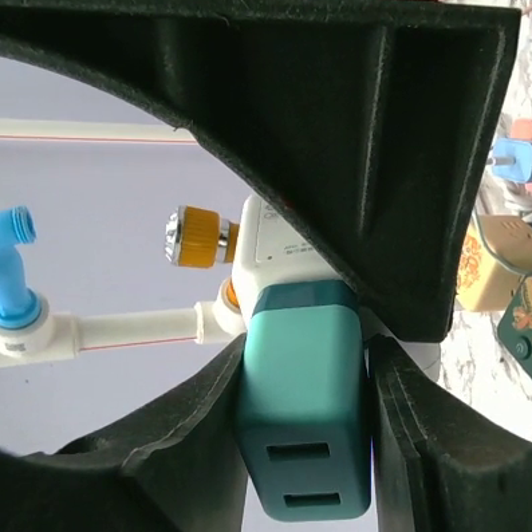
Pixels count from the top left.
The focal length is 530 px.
One person says the yellow plastic cube socket is left of the teal plug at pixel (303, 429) in the camera view; another says right. Which word did the correct person use: left or right? -> right
A point one quarter of the way from the yellow plastic cube socket toward the teal plug lies on which side of the yellow plastic cube socket, left or right? -> left
